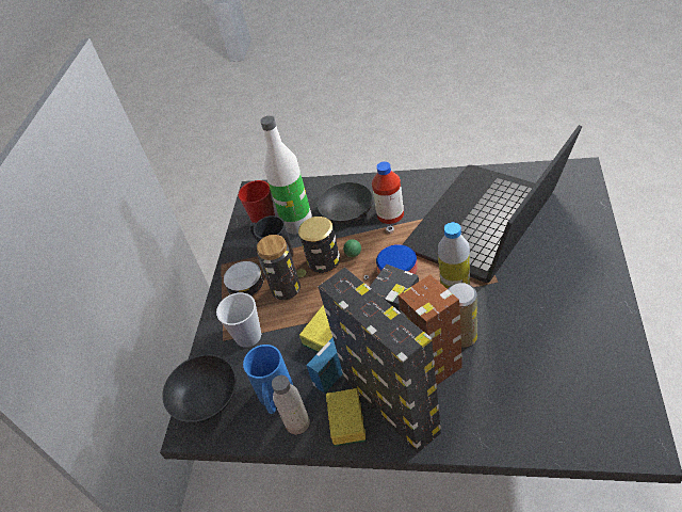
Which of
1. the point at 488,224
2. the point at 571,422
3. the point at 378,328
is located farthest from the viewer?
the point at 488,224

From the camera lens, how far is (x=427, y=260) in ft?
4.514

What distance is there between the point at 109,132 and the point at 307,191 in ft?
1.637

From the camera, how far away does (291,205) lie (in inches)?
56.38

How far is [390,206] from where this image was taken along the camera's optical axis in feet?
4.695

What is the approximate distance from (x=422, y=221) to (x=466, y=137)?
1372mm

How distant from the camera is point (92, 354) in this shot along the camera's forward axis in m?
1.368

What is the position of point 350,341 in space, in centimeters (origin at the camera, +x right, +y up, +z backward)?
(1.4, -13.9, -103.2)

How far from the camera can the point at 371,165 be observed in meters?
2.677

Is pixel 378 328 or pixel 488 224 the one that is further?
pixel 488 224

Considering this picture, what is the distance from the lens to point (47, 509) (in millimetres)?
1843

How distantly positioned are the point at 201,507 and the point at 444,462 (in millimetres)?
980

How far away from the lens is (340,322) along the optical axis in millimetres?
1014

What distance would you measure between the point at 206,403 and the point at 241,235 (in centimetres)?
46.1

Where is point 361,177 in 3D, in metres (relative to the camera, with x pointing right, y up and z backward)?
(0.052, 0.197, -1.598)

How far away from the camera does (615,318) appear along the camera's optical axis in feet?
3.968

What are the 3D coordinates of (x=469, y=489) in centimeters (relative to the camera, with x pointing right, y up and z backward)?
(33.9, -61.8, -170.7)

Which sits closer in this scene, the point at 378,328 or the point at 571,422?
the point at 378,328

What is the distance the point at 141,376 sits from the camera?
1580 millimetres

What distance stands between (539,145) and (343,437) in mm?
1848

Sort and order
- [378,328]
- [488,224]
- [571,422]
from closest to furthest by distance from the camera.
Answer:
[378,328]
[571,422]
[488,224]

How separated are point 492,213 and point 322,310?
17.55 inches

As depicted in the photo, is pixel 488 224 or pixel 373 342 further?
pixel 488 224
